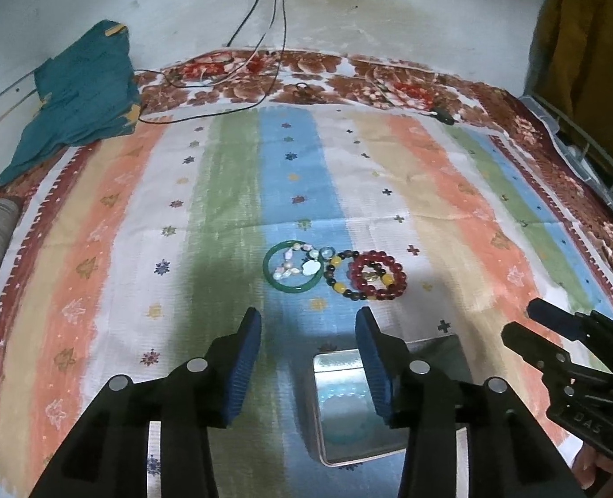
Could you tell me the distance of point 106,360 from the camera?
0.719ft

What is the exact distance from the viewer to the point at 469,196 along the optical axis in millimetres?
452

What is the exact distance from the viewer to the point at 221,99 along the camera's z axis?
2.030 feet

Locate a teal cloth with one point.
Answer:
[81,97]

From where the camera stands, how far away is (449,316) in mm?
296

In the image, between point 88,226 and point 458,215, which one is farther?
point 458,215

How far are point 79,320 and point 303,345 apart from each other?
0.908 feet

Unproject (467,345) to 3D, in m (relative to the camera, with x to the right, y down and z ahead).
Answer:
(0.193, 0.115, 0.270)

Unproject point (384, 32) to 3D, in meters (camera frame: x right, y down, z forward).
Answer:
(0.276, -0.766, 0.710)

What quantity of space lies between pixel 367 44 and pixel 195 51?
600mm

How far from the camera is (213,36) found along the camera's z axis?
26.18 inches

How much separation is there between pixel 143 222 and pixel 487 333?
49.6 centimetres

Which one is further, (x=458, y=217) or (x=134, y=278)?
(x=458, y=217)

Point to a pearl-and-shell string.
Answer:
[299, 262]

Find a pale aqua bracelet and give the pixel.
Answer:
(344, 398)

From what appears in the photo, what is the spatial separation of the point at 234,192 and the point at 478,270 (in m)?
0.387

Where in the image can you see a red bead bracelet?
[379, 275]

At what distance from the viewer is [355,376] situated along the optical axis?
24.6 cm

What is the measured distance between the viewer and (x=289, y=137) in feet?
1.687

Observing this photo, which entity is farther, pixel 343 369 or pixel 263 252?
pixel 263 252

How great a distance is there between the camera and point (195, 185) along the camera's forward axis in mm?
406
